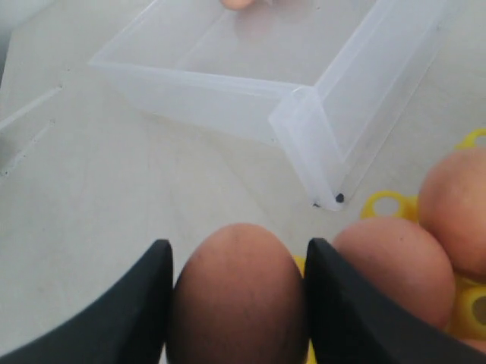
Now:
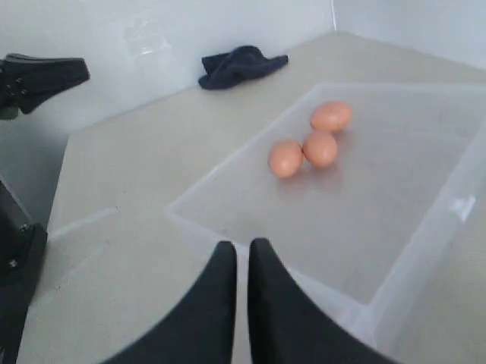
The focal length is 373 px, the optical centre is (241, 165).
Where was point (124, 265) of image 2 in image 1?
[70, 138]
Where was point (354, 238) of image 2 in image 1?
[319, 51]
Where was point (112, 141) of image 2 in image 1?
[55, 24]
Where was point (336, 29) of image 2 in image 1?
out of view
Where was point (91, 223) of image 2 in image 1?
[36, 106]
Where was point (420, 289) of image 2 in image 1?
[396, 84]
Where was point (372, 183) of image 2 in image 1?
out of view
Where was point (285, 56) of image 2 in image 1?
out of view
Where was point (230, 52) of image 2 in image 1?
out of view
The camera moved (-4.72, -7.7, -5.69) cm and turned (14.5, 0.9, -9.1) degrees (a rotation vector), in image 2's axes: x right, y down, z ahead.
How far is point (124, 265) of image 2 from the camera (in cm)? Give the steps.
In image 1: (70, 138)
Lens distortion: small
Corrected for the turn = (70, 138) rotated by (-14.5, -0.9, 9.1) degrees = (61, 205)
Shift in x = 61 - 124 = -63 px
Pixels from centre = 61 - 241 = -180 px
Depth = (focal length * move right - pixels from centre * move ahead) / shift = (373 * (-4.72) - (-180) * (-5.69)) / (-63) = (-1760.56 - 1024.2) / (-63) = -2784.76 / (-63) = 44.2 cm
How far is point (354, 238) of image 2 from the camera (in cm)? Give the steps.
In image 1: (319, 51)
Lens distortion: small
Corrected for the turn = (319, 51) rotated by (-14.5, -0.9, 9.1) degrees = (319, 161)
Shift in y = 161 - 238 = -77 px
Pixels from centre = 161 - 165 = -4 px
Depth = (focal length * move down - pixels from centre * move ahead) / shift = (373 * (-7.7) - (-4) * (-5.69)) / (-77) = (-2872.1 - 22.76) / (-77) = -2894.86 / (-77) = 37.6 cm
